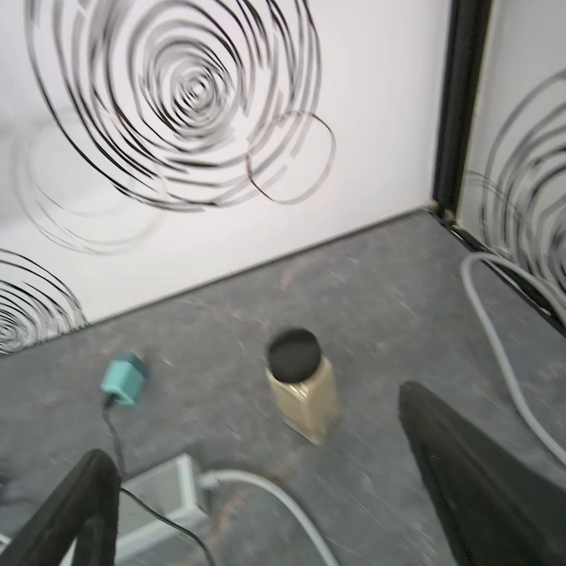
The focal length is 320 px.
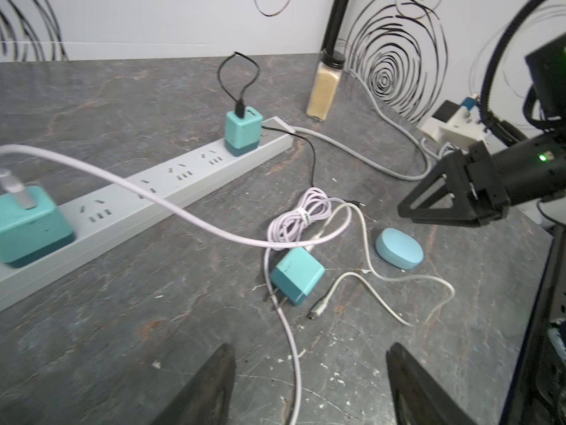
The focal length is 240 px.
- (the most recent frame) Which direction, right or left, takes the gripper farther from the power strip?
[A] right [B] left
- A
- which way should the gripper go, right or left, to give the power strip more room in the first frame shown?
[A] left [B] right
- B
